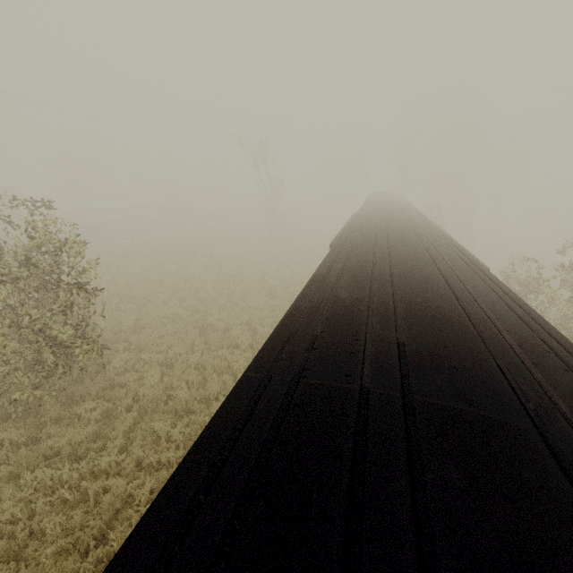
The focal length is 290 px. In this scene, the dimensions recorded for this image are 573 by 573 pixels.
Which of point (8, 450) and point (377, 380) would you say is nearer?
point (377, 380)

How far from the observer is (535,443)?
1.79 meters

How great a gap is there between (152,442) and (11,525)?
2.83 m

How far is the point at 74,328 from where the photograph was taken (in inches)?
326

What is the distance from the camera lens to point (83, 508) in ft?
20.4

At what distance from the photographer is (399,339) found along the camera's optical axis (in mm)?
2764

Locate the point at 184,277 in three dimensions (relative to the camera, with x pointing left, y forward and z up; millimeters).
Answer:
(6468, 18234, 598)

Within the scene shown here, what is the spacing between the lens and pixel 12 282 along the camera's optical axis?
6.48m

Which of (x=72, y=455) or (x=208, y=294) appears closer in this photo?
(x=72, y=455)

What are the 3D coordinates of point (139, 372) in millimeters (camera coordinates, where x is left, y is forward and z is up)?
(5261, 10234, -3086)

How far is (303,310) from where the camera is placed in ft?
11.8

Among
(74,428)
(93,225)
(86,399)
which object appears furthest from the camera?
(93,225)

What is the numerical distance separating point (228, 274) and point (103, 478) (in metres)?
12.7

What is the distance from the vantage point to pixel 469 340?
9.53ft

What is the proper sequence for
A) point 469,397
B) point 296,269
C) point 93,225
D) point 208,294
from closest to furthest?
point 469,397, point 208,294, point 296,269, point 93,225

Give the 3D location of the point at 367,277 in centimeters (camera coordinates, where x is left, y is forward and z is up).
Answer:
(-131, 462, 14)

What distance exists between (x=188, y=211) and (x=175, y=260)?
21.8m

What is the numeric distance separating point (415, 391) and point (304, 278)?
16.7 metres

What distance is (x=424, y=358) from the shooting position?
2.54 meters
